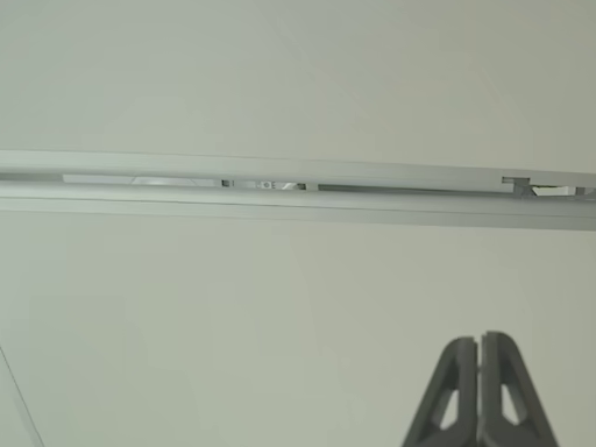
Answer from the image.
Measured from the camera, the spot at pixel 41,353 is 1025 mm away.
The estimated depth of the spot at pixel 15,207 from the camera is 925 mm.
The depth of the spot at pixel 316,345 exceeds that of the spot at pixel 433,225 by 124 mm.
The distance between the lens and the spot at pixel 165,191 is 844 mm.
In camera coordinates, the spot at pixel 55,2 has a depth of 794 mm.
